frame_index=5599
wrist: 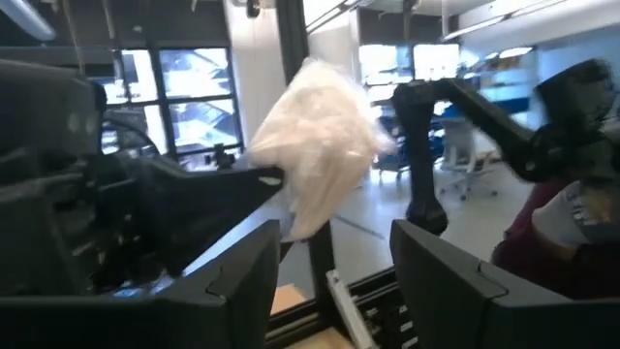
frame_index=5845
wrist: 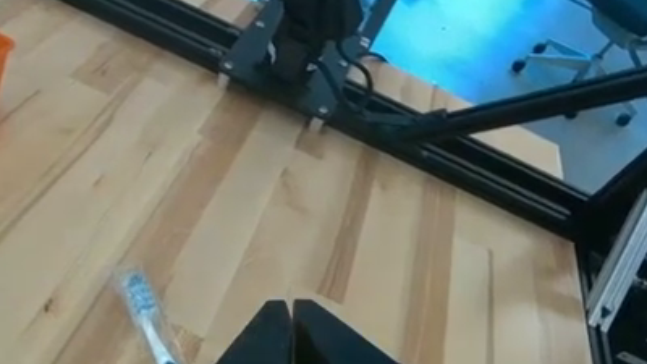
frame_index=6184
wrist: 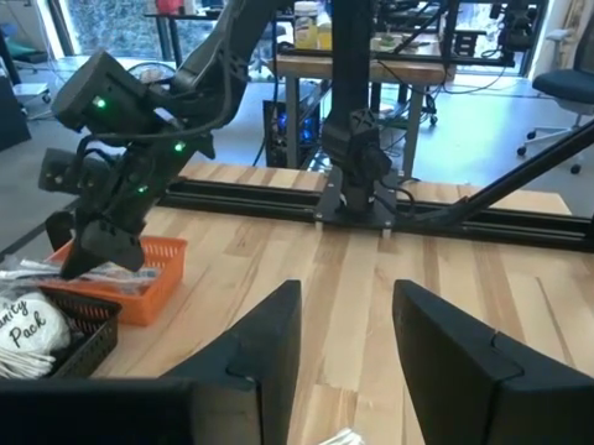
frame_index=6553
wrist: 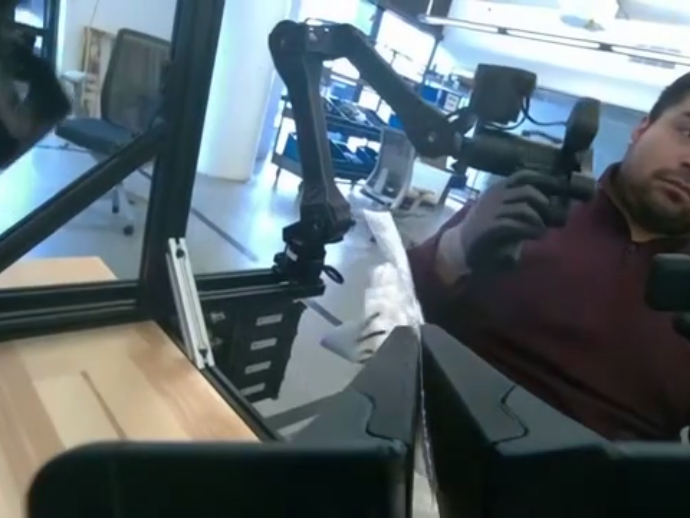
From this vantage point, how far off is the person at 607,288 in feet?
Approx. 2.0 ft
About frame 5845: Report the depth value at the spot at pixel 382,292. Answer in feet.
Approx. 1.5 ft
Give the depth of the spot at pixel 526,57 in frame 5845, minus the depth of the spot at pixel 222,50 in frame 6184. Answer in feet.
8.9 ft
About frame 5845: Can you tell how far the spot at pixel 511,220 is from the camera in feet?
Approx. 1.9 ft
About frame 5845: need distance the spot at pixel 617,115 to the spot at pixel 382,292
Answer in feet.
Approx. 10.4 ft
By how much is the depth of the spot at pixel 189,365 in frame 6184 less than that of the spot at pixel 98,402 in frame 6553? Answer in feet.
1.2 ft
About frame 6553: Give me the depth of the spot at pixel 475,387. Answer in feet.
Approx. 0.2 ft
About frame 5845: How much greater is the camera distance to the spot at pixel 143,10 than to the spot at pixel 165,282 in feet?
Approx. 0.7 ft
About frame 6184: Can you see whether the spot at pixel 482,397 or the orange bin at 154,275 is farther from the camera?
The orange bin at 154,275
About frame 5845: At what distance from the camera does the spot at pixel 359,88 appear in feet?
Approx. 2.0 ft
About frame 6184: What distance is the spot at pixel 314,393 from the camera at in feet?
Approx. 1.3 ft
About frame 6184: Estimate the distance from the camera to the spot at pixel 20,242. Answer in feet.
Approx. 7.1 ft
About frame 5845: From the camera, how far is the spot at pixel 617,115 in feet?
Approx. 10.4 ft
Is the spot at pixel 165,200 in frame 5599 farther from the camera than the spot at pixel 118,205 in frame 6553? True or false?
False
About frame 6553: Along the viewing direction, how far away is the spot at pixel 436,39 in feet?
Approx. 17.4 ft
